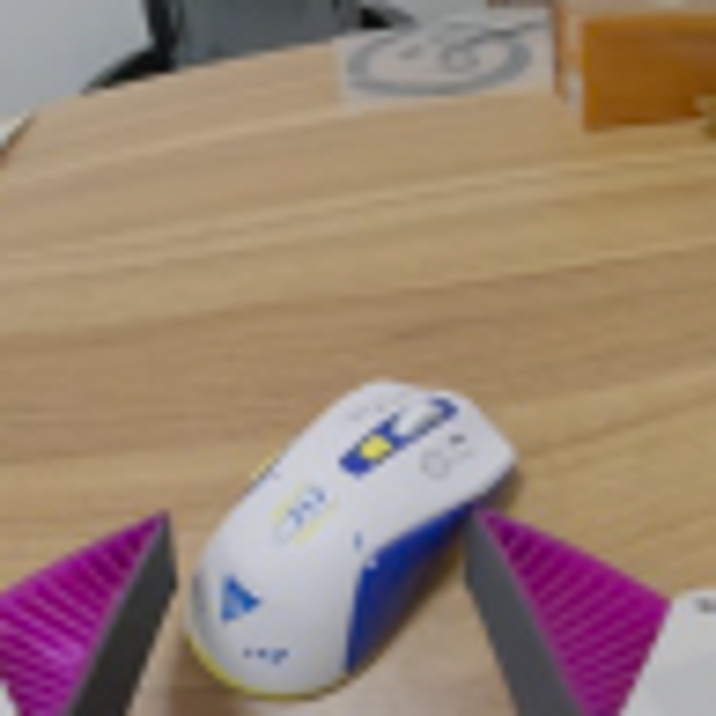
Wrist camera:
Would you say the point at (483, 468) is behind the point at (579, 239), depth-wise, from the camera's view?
nope
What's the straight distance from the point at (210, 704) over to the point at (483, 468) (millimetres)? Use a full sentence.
In the real scene, the point at (210, 704) and the point at (483, 468) are separated by 112 millimeters, point to point.
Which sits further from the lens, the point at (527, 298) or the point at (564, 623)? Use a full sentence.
Of the point at (564, 623) and the point at (527, 298), the more distant from the viewpoint is the point at (527, 298).
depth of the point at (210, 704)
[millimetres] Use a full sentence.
The picture puts the point at (210, 704) at a depth of 175 millimeters.
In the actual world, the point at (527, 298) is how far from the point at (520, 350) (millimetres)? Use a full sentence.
The Euclidean distance from the point at (527, 298) to the point at (520, 350) measures 32 millimeters.
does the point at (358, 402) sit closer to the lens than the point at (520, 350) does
yep
